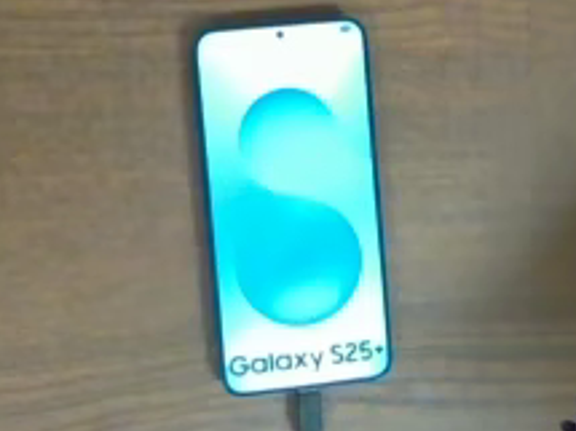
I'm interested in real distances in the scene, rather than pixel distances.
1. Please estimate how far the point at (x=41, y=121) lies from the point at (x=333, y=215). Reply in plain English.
Measured in 3D, the distance from the point at (x=41, y=121) to the point at (x=333, y=215) is 13.2 centimetres.
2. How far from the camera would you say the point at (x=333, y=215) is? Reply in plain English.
In this image, the depth of the point at (x=333, y=215) is roughly 38.4 centimetres.
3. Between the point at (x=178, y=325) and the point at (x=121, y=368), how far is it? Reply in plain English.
The vector from the point at (x=121, y=368) to the point at (x=178, y=325) has a length of 3.0 centimetres.
